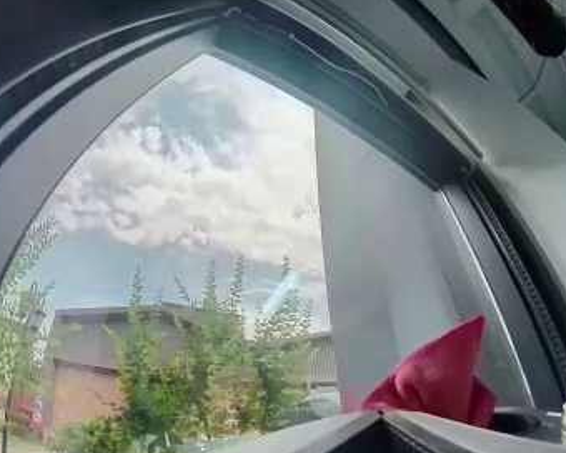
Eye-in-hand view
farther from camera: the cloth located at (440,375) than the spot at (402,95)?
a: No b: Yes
a
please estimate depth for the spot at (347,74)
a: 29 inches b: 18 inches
b
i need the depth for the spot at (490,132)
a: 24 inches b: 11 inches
a
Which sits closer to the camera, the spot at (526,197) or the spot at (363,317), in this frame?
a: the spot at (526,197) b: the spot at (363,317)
a
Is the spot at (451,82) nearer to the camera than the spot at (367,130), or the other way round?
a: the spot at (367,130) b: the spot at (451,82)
a
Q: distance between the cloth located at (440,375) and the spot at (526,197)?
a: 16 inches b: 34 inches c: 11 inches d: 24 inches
d
